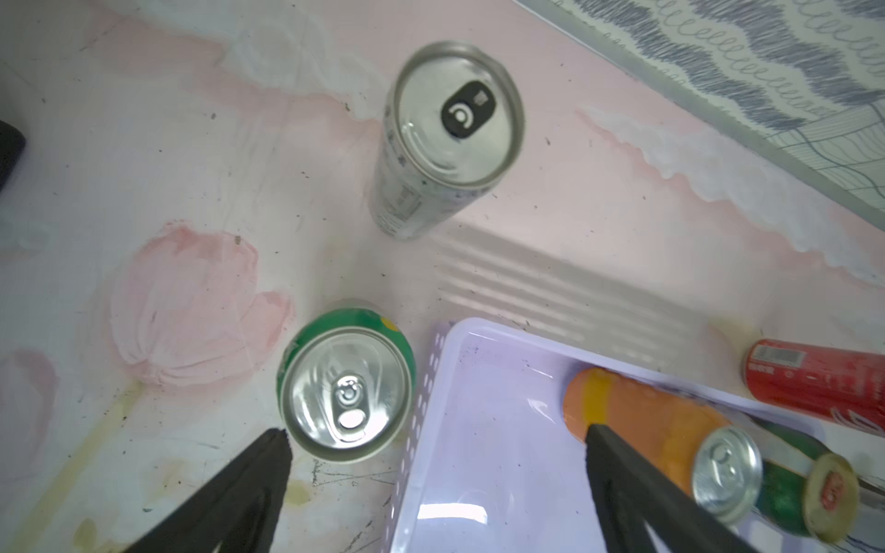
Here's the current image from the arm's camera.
[request] Is the red can near (797, 375) to the gripper's left or to its right? Reply in plain English.
[reply] Right, as far as I can tell.
[request] Q: how far are the fingertips from the silver can near (453, 110)? (Unit: mm) Roughly is fine. Reply in plain English.
[reply] 111mm away.
[request] The gripper needs to line up with the green can near (345, 377); what side-to-side move does that take? (Unit: mm) Roughly is fine. Reply in plain English.
[reply] Best guess: 39mm left.
[request] Report the distance the red can near (797, 375) lies ahead of the fingertips along the gripper's heading. (Unit: mm) Roughly is fine. Reply in plain English.
[reply] 162mm forward.
[request] How much more must the gripper move forward for its fingers to be level with the green can near (345, 377)? (Unit: mm) Roughly is fine. Reply in plain English.
[reply] 38mm.
